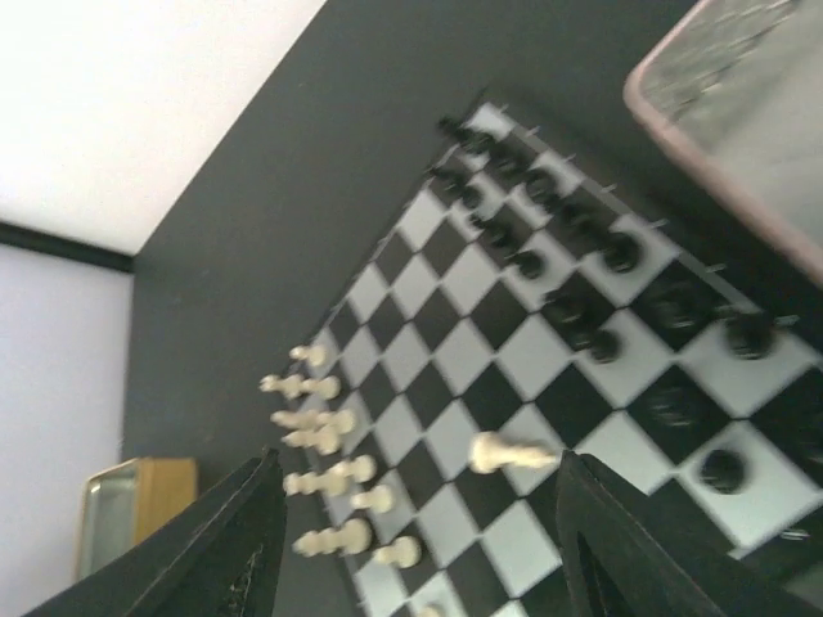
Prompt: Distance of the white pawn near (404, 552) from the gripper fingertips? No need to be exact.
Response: The fingertips are 21 cm from the white pawn near (404, 552).

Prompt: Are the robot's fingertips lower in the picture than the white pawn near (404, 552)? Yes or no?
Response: No.

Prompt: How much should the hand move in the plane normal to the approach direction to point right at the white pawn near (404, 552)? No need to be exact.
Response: To center the white pawn near (404, 552) on the tool axis, the gripper moves 1 cm left and 17 cm down.

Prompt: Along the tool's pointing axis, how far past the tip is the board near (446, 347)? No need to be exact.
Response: Roughly 18 cm ahead of the tips.

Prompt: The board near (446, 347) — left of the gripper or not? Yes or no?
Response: no

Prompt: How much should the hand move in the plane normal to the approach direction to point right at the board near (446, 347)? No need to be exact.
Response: Aligning the claw with the board near (446, 347) in the gripper frame takes 2 cm right and 7 cm down.

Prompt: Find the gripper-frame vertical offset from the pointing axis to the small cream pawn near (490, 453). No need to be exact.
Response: For the arm to point straight at the small cream pawn near (490, 453), its up/down shift in the end effector's frame is 9 cm down.

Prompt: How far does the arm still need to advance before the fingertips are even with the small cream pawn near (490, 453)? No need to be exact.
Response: Looks like 11 cm.

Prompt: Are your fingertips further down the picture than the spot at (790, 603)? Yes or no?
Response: No.

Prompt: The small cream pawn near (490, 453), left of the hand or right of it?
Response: Right, no doubt.

